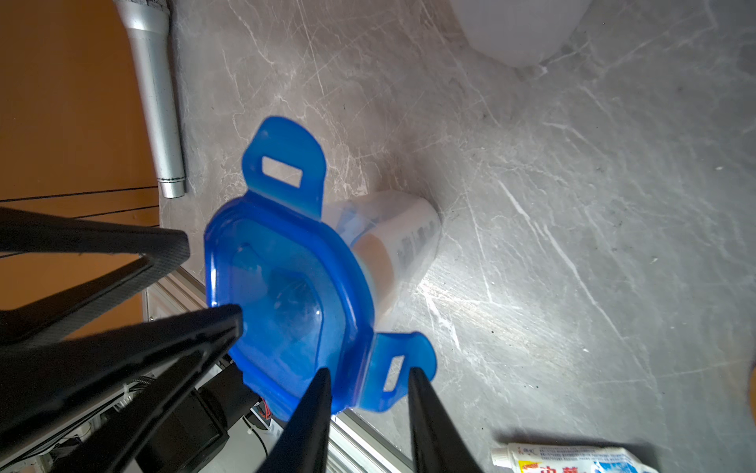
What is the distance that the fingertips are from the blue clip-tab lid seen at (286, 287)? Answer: 4.4 cm in a straight line.
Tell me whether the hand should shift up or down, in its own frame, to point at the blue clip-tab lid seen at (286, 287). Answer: Shift up.
